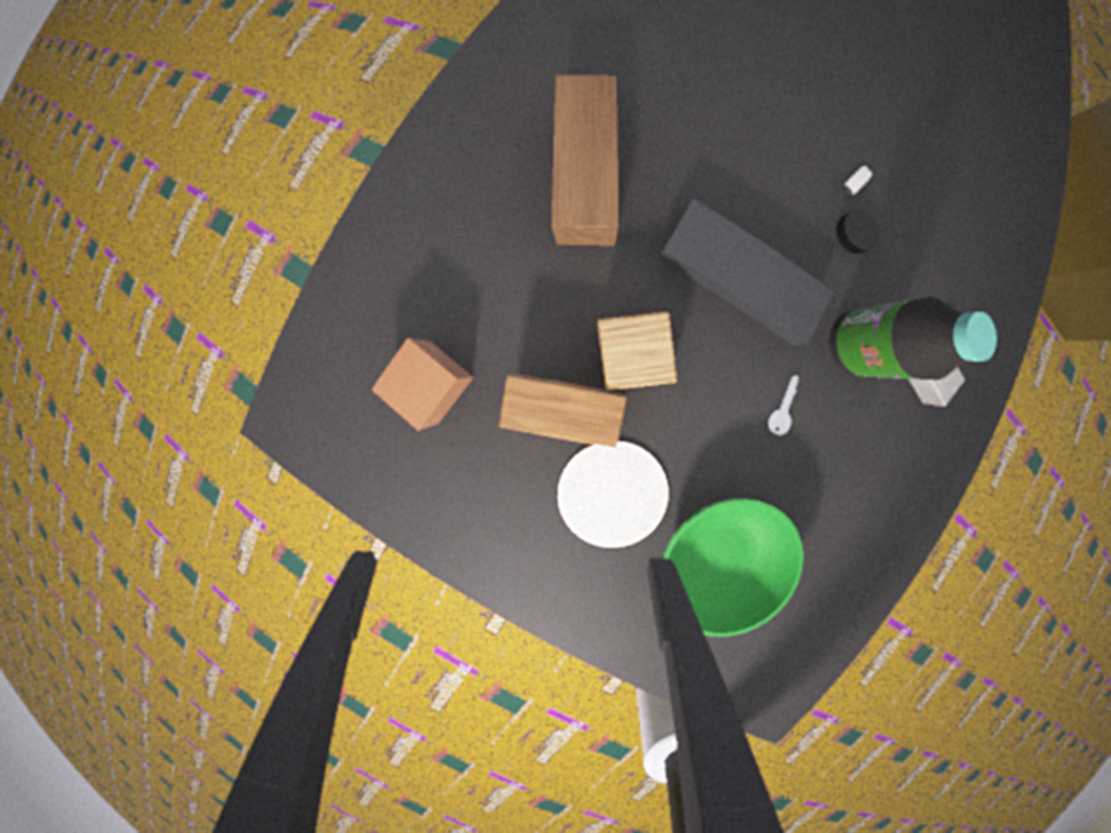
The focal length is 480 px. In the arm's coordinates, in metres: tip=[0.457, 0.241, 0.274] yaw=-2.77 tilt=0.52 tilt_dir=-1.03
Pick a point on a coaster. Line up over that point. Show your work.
Coaster: at (613, 493)
Spot straight below the gripper: (562, 434)
Offset right in the image ≈ 0.044 m
Offset up in the image ≈ -0.049 m
Image right, in the arm's axes = (cos(yaw), sin(yaw)) = (cos(-2.77), sin(-2.77)) = (-0.932, -0.363)
Image up, in the arm's axes = (-sin(yaw), cos(yaw)) = (0.363, -0.932)
Move = offset right × image right + offset up × image up = 0.044 × (-0.932, -0.363) + (-0.049) × (0.363, -0.932) = (-0.059, 0.030) m
Goal = tip + move = (0.457, 0.241) + (-0.059, 0.030) = (0.398, 0.271) m
Distance to move = √((-0.059)² + 0.030²) = 0.066 m
Lined up to begin with (within 0.02 m)? 0.066 ≥ 0.02, so no
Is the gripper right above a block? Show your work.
Block: at (563, 410)
Spot straight below the gripper: (562, 434)
Offset right in the image ≈ 0.003 m
Offset up in the image ≈ 0.026 m
Image right, in the arm's axes = (cos(yaw), sin(yaw)) = (cos(-2.77), sin(-2.77)) = (-0.932, -0.363)
Image up, in the arm's axes = (-sin(yaw), cos(yaw)) = (0.363, -0.932)
Move = offset right × image right + offset up × image up = 0.003 × (-0.932, -0.363) + 0.026 × (0.363, -0.932) = (0.007, -0.025) m
Goal = tip + move = (0.457, 0.241) + (0.007, -0.025) = (0.464, 0.216) m
Distance to move = √(0.007² + (-0.025)²) = 0.026 m
Lined up (within 0.02 m)? 0.026 ≥ 0.02, so no
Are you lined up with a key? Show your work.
Key: at (782, 413)
Spot straight below the gripper: (562, 434)
Offset right in the image ≈ 0.190 m
Offset up in the image ≈ 0.022 m
Image right, in the arm's axes = (cos(yaw), sin(yaw)) = (cos(-2.77), sin(-2.77)) = (-0.932, -0.363)
Image up, in the arm's axes = (-sin(yaw), cos(yaw)) = (0.363, -0.932)
Move = offset right × image right + offset up × image up = 0.190 × (-0.932, -0.363) + 0.022 × (0.363, -0.932) = (-0.169, -0.089) m
Goal = tip + move = (0.457, 0.241) + (-0.169, -0.089) = (0.288, 0.152) m
Distance to move = √((-0.169)² + (-0.089)²) = 0.191 m
Lined up (within 0.02 m)? 0.191 ≥ 0.02, so no
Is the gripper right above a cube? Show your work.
Cube: at (636, 351)
Spot straight below the gripper: (562, 434)
Offset right in the image ≈ 0.055 m
Offset up in the image ≈ 0.069 m
Image right, in the arm's axes = (cos(yaw), sin(yaw)) = (cos(-2.77), sin(-2.77)) = (-0.932, -0.363)
Image up, in the arm's axes = (-sin(yaw), cos(yaw)) = (0.363, -0.932)
Move = offset right × image right + offset up × image up = 0.055 × (-0.932, -0.363) + 0.069 × (0.363, -0.932) = (-0.026, -0.084) m
Goal = tip + move = (0.457, 0.241) + (-0.026, -0.084) = (0.431, 0.157) m
Distance to move = √((-0.026)² + (-0.084)²) = 0.088 m
Lined up (within 0.02 m)? 0.088 ≥ 0.02, so no
